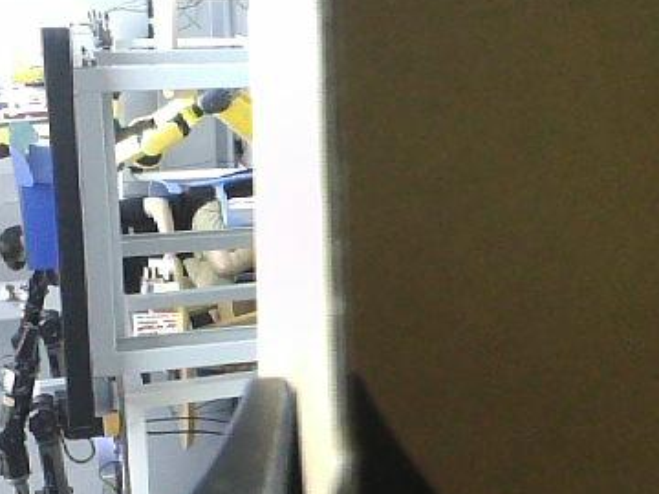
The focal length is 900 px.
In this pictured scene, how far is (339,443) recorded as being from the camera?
0.318ft

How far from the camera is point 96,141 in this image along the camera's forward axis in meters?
1.874

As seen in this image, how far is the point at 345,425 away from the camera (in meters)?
0.100

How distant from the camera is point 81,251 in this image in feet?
6.254

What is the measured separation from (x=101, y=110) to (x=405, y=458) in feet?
6.110

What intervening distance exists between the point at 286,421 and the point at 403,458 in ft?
0.049

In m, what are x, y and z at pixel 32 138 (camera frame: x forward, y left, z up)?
(2.326, 0.774, 0.284)

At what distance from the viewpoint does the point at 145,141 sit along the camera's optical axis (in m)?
3.986

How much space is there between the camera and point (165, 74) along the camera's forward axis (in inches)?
78.31

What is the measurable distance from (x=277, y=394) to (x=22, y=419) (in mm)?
1992

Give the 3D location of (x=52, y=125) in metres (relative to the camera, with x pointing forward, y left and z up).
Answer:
(1.831, 0.568, 0.250)

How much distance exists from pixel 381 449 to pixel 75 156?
1.856 meters

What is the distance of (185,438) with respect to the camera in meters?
4.179

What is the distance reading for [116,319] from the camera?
78.01 inches

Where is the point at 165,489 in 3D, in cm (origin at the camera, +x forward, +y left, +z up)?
(392.8, 70.4, -104.0)

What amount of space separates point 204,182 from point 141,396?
273.3cm

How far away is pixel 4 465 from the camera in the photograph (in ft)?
6.344
